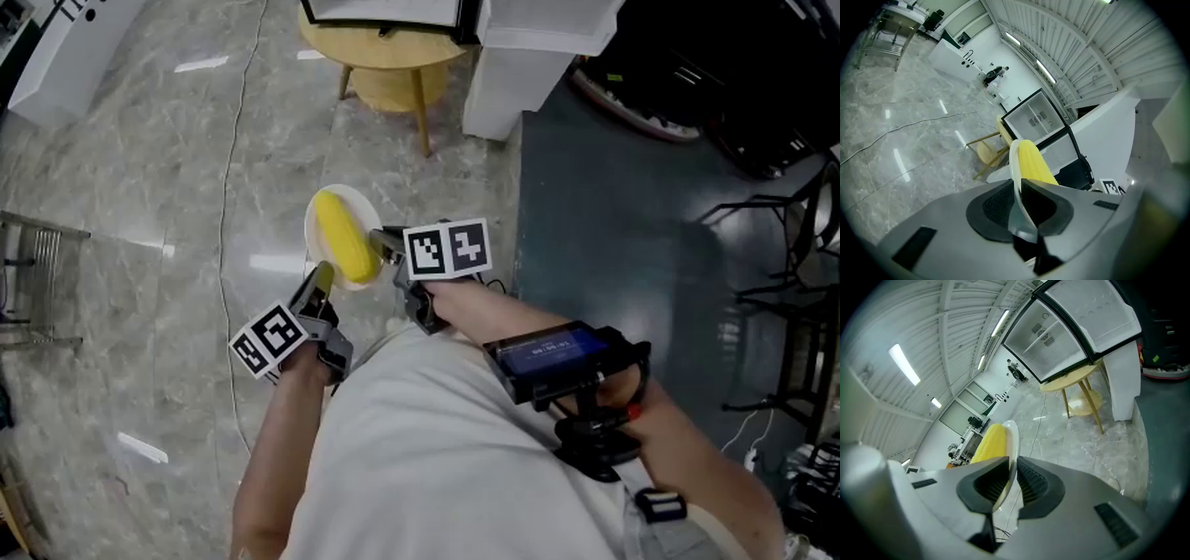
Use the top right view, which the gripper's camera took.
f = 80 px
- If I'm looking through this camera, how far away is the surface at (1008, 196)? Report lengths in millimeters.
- Around 93 millimeters.
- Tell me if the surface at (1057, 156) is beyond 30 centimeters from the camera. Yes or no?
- Yes
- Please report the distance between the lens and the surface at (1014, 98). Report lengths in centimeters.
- Roughly 391.4 centimeters from the viewpoint.
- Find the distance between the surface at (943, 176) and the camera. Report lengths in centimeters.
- The depth is 62.8 centimeters.
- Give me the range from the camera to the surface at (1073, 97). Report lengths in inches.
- It's 101.2 inches away.
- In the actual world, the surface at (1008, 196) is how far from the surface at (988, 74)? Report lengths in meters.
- 4.725 meters or so.
